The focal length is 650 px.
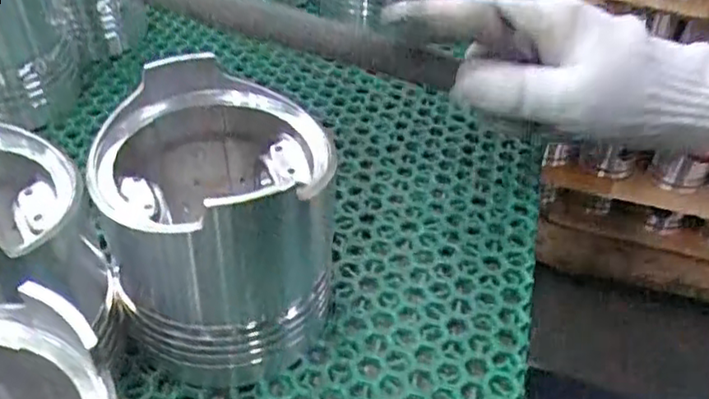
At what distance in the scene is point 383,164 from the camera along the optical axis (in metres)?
0.357

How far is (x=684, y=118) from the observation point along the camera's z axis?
299 millimetres

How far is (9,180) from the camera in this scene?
233mm

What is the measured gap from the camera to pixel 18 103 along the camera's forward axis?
1.209 feet

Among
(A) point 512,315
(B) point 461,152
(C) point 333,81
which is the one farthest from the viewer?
(C) point 333,81

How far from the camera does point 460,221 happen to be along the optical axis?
0.328 meters

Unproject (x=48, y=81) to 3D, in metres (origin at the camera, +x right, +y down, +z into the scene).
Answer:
(-0.177, -0.068, 0.376)

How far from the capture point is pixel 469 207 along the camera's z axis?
1.098 feet

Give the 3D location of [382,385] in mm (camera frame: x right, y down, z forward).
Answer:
(11, 73, 258)

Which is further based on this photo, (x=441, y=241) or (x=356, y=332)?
(x=441, y=241)

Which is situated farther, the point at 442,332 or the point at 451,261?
the point at 451,261

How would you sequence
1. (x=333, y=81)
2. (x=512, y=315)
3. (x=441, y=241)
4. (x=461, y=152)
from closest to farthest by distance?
(x=512, y=315) → (x=441, y=241) → (x=461, y=152) → (x=333, y=81)

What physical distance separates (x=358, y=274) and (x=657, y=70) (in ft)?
0.530

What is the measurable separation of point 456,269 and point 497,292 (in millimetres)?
21

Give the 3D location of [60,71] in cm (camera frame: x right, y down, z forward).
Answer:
(-17.2, -7.5, 38.1)

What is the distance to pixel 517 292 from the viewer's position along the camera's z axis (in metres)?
0.293

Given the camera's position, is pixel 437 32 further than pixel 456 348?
Yes

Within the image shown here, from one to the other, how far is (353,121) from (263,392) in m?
0.183

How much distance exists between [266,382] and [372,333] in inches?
1.91

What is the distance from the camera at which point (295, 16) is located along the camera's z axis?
0.481 m

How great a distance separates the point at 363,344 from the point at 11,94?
24.7cm

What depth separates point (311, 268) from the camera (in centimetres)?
27.5

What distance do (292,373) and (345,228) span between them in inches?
3.34
